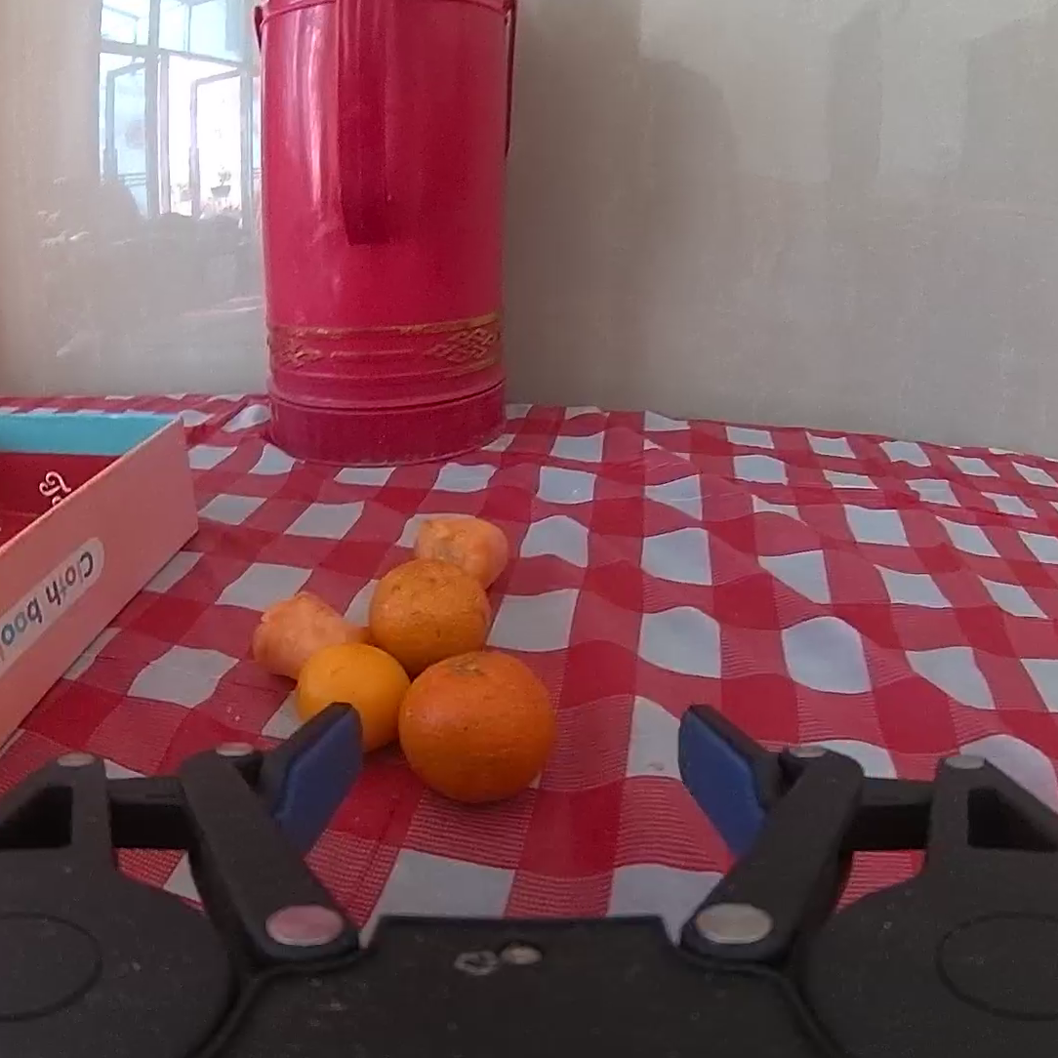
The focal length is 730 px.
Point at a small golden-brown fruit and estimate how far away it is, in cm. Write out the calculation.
Pixel: (428, 607)
Endpoints: (371, 634), (482, 589)
Size in pixels = sqrt((482 - 371)**2 + (634 - 589)**2) = 120 px
Real size ~ 3.8 cm
Distance = focal length * real size / size in pixels = 730 * 3.8 / 120 = 23.1 cm
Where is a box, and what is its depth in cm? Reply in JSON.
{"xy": [70, 506], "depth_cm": 22.0}
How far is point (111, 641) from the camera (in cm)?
24.2
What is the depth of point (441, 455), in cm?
40.6
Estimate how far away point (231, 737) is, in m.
0.20
